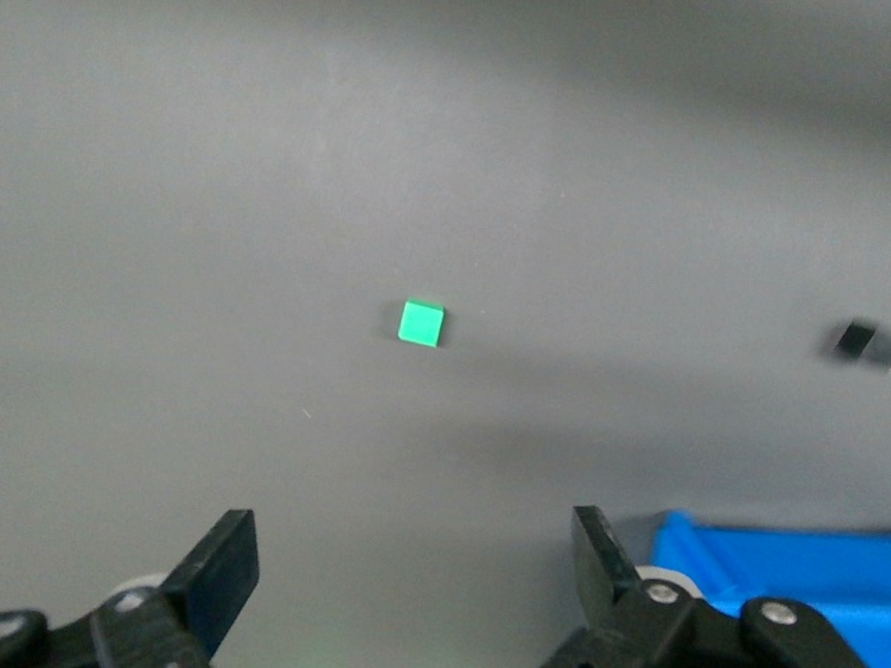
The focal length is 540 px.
**i need the depth for the green cube near x=421, y=324
A rough figure will do.**
It's 531 mm away.

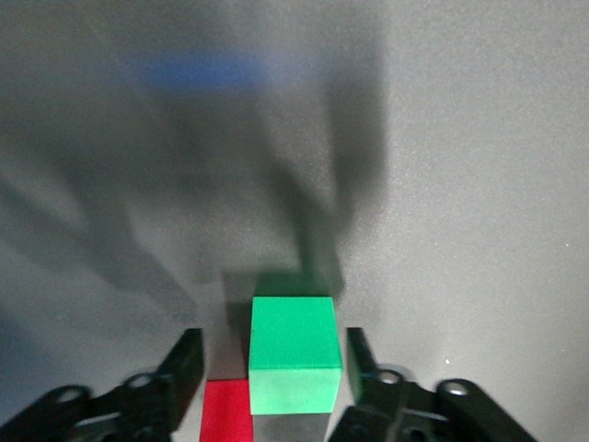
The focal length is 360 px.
**i need the depth for the small green cube near x=292, y=354
A rough figure will do.**
It's 134 mm away.

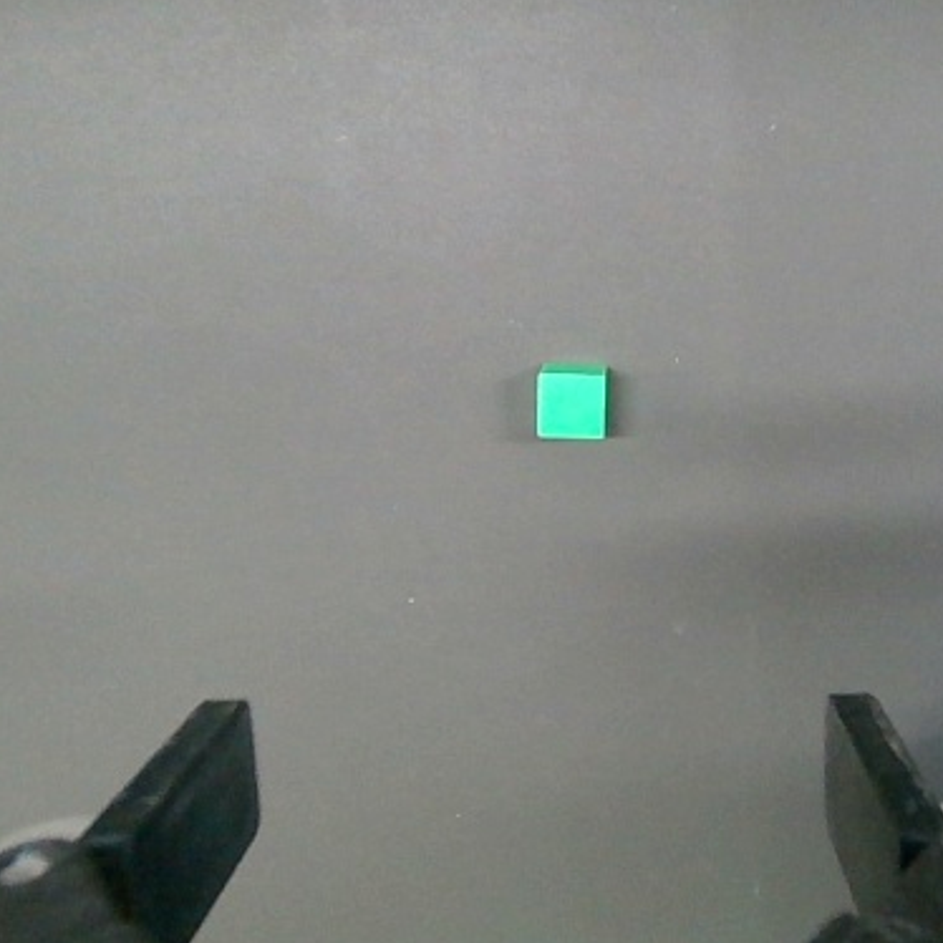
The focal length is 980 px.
**i need the depth for the green cube near x=576, y=404
A rough figure will do.**
It's 543 mm away.

